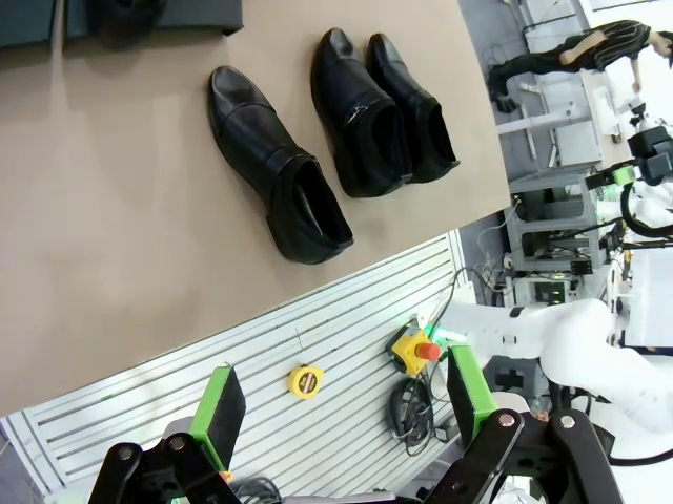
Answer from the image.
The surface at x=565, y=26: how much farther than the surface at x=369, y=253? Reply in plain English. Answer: 233.5 centimetres.
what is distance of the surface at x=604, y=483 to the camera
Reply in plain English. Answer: 6.5 centimetres, roughly.
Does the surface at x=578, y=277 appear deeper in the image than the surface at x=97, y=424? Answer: Yes.
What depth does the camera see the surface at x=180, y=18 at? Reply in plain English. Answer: The surface at x=180, y=18 sits about 34.4 centimetres away.
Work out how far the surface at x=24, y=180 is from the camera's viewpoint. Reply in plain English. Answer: The camera is 30.1 centimetres from the surface at x=24, y=180.
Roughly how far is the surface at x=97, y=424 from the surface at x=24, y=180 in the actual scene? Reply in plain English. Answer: It comes to 36.7 centimetres.
